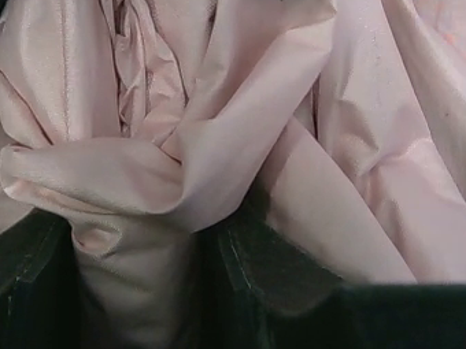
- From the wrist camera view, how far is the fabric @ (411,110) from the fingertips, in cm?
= 7.0
